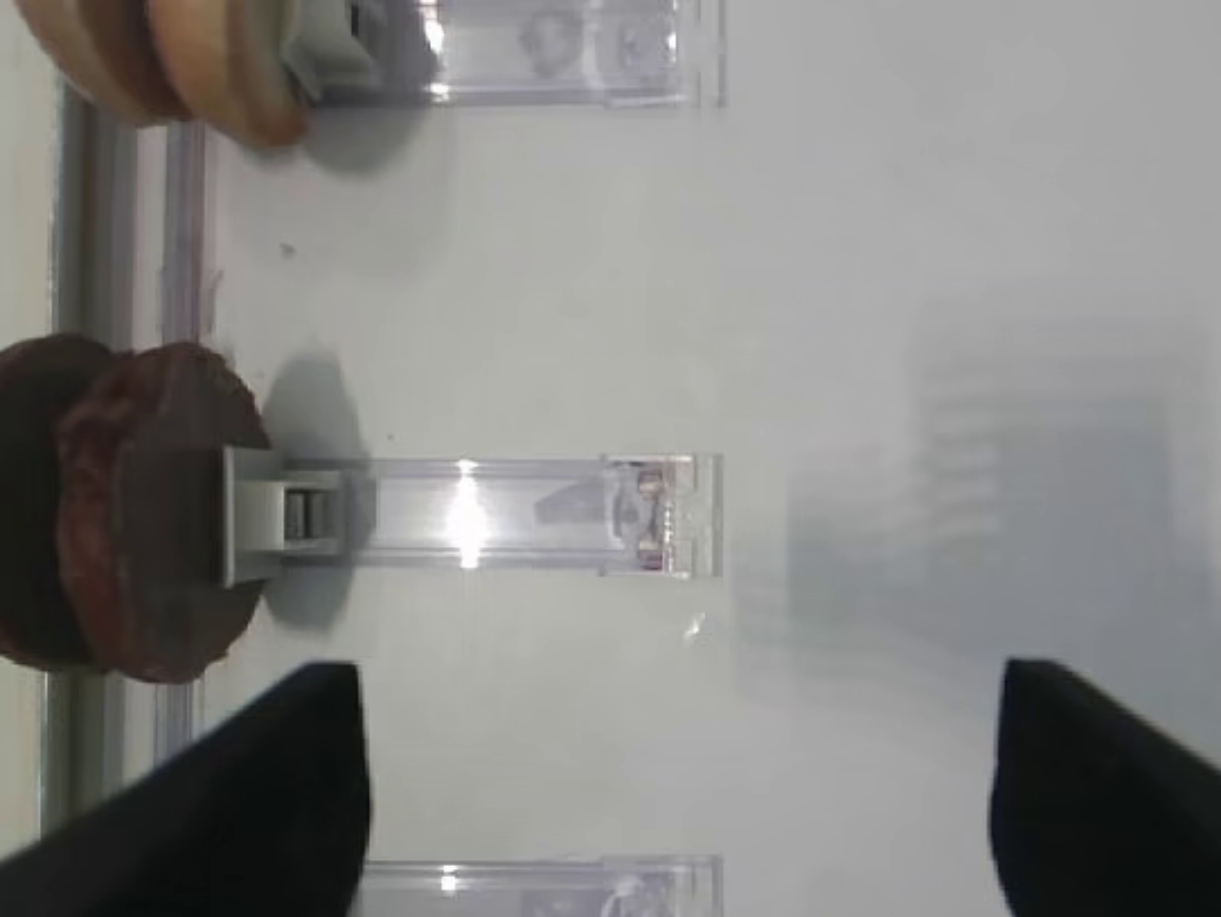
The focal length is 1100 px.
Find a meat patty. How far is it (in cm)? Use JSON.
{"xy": [143, 440], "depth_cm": 26.8}
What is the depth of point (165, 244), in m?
0.35
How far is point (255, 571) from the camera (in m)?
0.32
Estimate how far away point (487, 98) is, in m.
0.35
